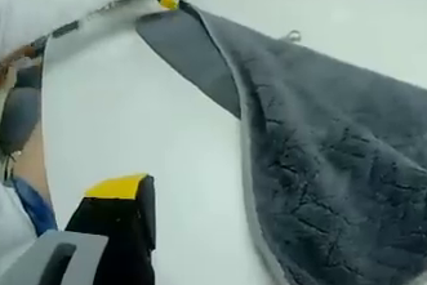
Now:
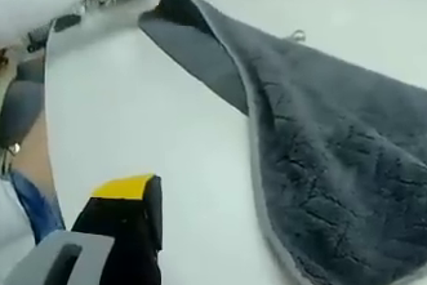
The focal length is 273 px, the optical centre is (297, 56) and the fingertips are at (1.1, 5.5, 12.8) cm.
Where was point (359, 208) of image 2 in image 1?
[352, 214]
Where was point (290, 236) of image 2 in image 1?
[280, 243]
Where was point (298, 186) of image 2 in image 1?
[290, 192]
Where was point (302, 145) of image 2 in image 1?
[294, 149]
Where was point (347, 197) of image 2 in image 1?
[340, 203]
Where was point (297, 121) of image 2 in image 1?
[289, 125]
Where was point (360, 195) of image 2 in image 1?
[354, 200]
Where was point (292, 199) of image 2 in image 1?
[283, 205]
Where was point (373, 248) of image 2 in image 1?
[366, 256]
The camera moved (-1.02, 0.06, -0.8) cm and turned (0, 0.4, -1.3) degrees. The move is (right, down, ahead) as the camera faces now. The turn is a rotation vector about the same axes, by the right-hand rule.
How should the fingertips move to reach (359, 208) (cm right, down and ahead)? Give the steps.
In image 1: (352, 214)
Lens distortion: large, but it has little effect on this depth
With the camera's turn undone = (352, 214) rotated by (0, -0.4, 1.3) degrees = (346, 215)
Disparity in x = 346 - 359 = -13 px
Pixels from centre = 346 - 297 = 49 px
Depth = (focal length * move right - pixels from centre * move ahead) / disparity = (273 * (-1.02) - 49 * (-0.8)) / (-13) = (-278.46 - (-39.2)) / (-13) = -239.26 / (-13) = 18.4 cm
Right of the camera ≈ 4.8 cm
Down from the camera ≈ 11.7 cm
Offset = (right, down, depth) - fingertips = (4.8, 11.7, 18.4) - (1.1, 5.5, 12.8) = (3.7, 6.2, 5.6) cm
Would closing now pinch that exact spot? no
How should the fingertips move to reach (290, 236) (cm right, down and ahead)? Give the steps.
In image 1: (280, 243)
Lens distortion: too large to triangulate
Depth ≈ 16.1 cm
Right of the camera ≈ -0.4 cm
Down from the camera ≈ 12.6 cm
Offset = (right, down, depth) - fingertips = (-0.4, 12.6, 16.1) - (1.1, 5.5, 12.8) = (-1.5, 7.1, 3.3) cm
Would closing now pinch that exact spot? no
